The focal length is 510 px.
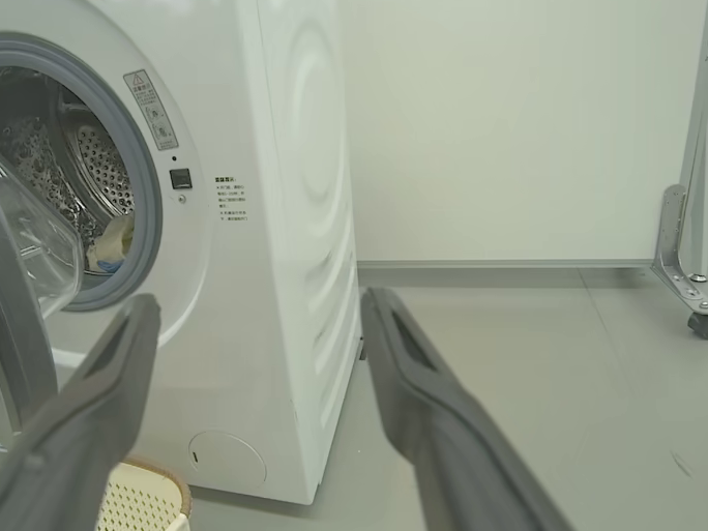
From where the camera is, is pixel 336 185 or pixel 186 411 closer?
pixel 186 411

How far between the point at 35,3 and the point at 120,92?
0.12m

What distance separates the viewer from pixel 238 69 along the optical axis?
43.5 centimetres

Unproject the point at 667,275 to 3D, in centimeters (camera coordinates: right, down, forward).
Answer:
(60.8, 1.9, 111.7)

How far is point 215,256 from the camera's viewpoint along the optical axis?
0.52 meters

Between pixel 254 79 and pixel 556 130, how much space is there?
791mm

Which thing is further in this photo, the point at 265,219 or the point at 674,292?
the point at 674,292

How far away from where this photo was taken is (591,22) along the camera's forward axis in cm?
98.1

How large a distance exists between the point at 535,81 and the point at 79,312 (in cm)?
91.0

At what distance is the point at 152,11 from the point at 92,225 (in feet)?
1.49

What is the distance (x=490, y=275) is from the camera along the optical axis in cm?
129.9

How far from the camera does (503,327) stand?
109.3 centimetres

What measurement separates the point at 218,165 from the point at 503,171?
0.77m

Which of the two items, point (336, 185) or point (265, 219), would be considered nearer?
point (265, 219)

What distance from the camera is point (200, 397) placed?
0.62 m

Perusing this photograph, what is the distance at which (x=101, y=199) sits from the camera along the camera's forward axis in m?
0.79

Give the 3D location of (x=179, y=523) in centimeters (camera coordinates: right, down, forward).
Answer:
(-17.9, 26.8, 51.8)

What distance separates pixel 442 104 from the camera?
1.06 m

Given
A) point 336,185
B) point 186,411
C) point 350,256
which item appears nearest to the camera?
point 186,411

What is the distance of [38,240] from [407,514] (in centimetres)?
56.4

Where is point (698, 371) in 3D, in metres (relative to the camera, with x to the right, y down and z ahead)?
(0.559, 0.172, 0.944)

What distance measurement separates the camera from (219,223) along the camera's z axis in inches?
19.84

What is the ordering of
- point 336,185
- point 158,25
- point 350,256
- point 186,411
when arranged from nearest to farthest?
point 158,25, point 186,411, point 336,185, point 350,256
